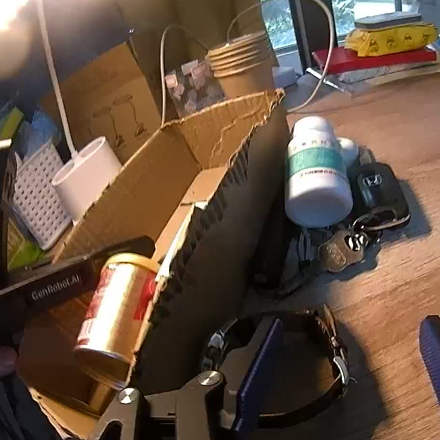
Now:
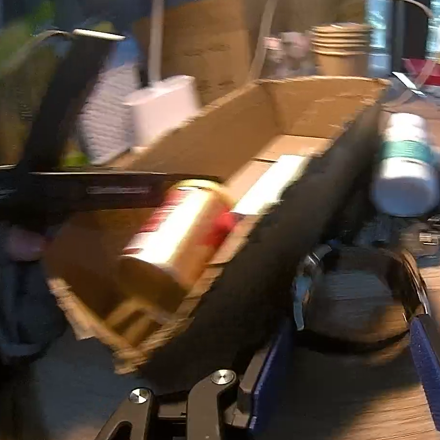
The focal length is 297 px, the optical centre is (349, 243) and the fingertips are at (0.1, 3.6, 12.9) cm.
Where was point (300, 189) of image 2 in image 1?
[198, 247]
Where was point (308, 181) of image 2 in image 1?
[204, 236]
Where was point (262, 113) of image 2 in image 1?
[175, 156]
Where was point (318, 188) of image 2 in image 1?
[223, 233]
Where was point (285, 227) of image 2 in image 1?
[202, 282]
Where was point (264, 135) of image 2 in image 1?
[187, 176]
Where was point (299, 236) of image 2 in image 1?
[222, 284]
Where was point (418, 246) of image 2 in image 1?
[343, 257]
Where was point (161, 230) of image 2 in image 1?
[98, 316]
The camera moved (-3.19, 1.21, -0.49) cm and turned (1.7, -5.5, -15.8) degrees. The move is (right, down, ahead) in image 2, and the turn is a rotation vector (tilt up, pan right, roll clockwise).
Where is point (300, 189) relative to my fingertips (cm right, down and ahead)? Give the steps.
Match in image 1: (198, 247)
Lens distortion: too large to triangulate
Estimated depth ≈ 12.6 cm
Right of the camera = (x - centre x) · depth / focal length = (300 - 349) · 12.6 / 297 = -2.1 cm
Down from the camera = (y - centre y) · depth / focal length = (189 - 243) · 12.6 / 297 = -2.3 cm
Offset = (right, down, depth) - fingertips = (-2.1, -2.3, 12.6) - (0.1, 3.6, 12.9) = (-2.2, -5.9, -0.3) cm
Between the fingers? no
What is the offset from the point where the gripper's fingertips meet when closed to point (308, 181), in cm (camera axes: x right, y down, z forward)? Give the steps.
Match in image 1: (204, 236)
Lens distortion: too large to triangulate
Estimated depth ≈ 13.0 cm
Right of the camera = (x - centre x) · depth / focal length = (308 - 349) · 13.0 / 297 = -1.8 cm
Down from the camera = (y - centre y) · depth / focal length = (181 - 243) · 13.0 / 297 = -2.7 cm
Offset = (right, down, depth) - fingertips = (-1.8, -2.7, 13.0) - (0.1, 3.6, 12.9) = (-1.9, -6.3, 0.1) cm
Between the fingers? no
